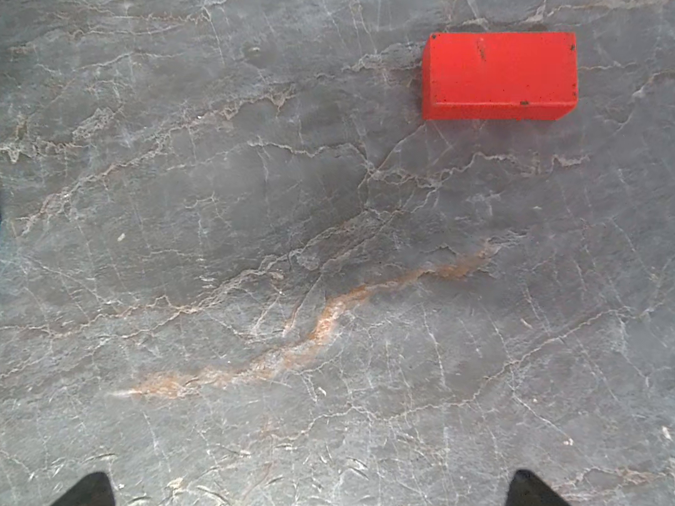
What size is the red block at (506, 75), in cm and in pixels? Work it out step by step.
Real span ≈ 6.4 cm
Edge pixels: (422, 76), (577, 75)
Span in pixels = sqrt((577 - 422)^2 + (76 - 75)^2) = 155 px
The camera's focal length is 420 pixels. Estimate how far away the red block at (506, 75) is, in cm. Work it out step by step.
Distance = focal length * real span / span in pixels = 420 * 6.4 / 155 = 17.3 cm
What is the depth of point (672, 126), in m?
0.187
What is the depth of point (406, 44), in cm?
19.3
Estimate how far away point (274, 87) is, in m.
0.194
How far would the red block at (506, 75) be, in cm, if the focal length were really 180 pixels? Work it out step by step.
Distance = focal length * real span / span in pixels = 180 * 6.4 / 155 = 7.4 cm
